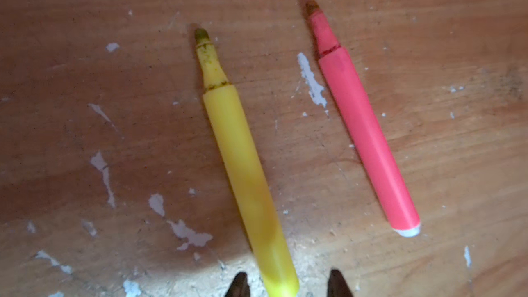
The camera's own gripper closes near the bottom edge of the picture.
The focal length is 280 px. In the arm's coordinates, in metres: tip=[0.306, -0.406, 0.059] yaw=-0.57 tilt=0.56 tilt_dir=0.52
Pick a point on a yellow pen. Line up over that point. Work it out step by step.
Yellow pen: at (244, 165)
Spot straight below the gripper: (260, 252)
Gap right in the picture ≈ -0.007 m
Gap up in the picture ≈ 0.037 m
Picture right, in the arm's axes = (cos(yaw), sin(yaw)) = (cos(-0.57), sin(-0.57)) = (0.842, -0.540)
Picture up, in the arm's axes = (-sin(yaw), cos(yaw)) = (0.540, 0.842)
Move = gap right × picture right + gap up × picture up = -0.007 × (0.842, -0.540) + 0.037 × (0.540, 0.842) = (0.014, 0.035) m
Goal = tip + move = (0.306, -0.406) + (0.014, 0.035) = (0.320, -0.371) m
Length of the move = √(0.014² + 0.035²) = 0.038 m
Already lined up (within 0.02 m)? 0.038 ≥ 0.02, so no
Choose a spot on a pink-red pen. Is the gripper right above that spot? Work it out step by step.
Pink-red pen: at (363, 122)
Spot straight below the gripper: (260, 252)
Gap right in the picture ≈ 0.051 m
Gap up in the picture ≈ 0.055 m
Picture right, in the arm's axes = (cos(yaw), sin(yaw)) = (cos(-0.57), sin(-0.57)) = (0.842, -0.540)
Picture up, in the arm's axes = (-sin(yaw), cos(yaw)) = (0.540, 0.842)
Move = gap right × picture right + gap up × picture up = 0.051 × (0.842, -0.540) + 0.055 × (0.540, 0.842) = (0.073, 0.019) m
Goal = tip + move = (0.306, -0.406) + (0.073, 0.019) = (0.379, -0.387) m
Length of the move = √(0.073² + 0.019²) = 0.075 m
Lined up (within 0.02 m)? 0.075 ≥ 0.02, so no
